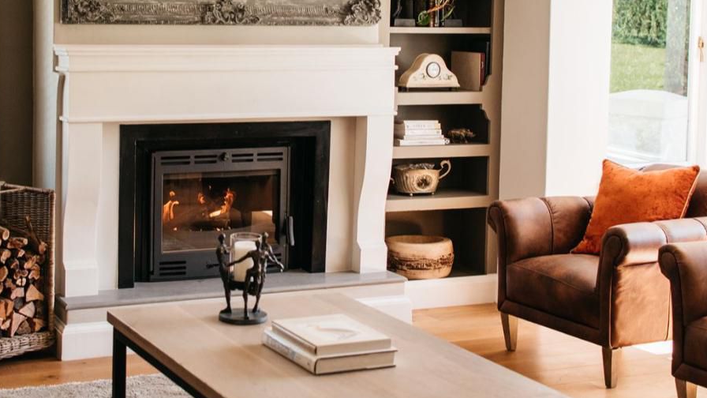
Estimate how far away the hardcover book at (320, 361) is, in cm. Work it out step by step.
Endpoints: (263, 343), (395, 364)
Physical size ≈ 35.9 cm
Apparent size = √((395 - 263)² + (364 - 343)²) = 134 px
Focal length ≈ 1230 px
Distance from the camera = focal length × physical size / apparent size = 1230 × 35.9 / 134 = 329.5 cm
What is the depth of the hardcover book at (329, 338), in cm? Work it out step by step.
Endpoints: (265, 330), (393, 348)
Physical size ≈ 36.0 cm
Apparent size = √((393 - 265)² + (348 - 330)²) = 129 px
Distance from the camera = focal length × physical size / apparent size = 1230 × 36.0 / 129 = 343.3 cm
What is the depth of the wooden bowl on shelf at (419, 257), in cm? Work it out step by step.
Endpoints: (387, 256), (454, 256)
Physical size ≈ 32.9 cm
Apparent size = 454 - 387 = 67 px
Distance from the camera = focal length × physical size / apparent size = 1230 × 32.9 / 67 = 604.0 cm
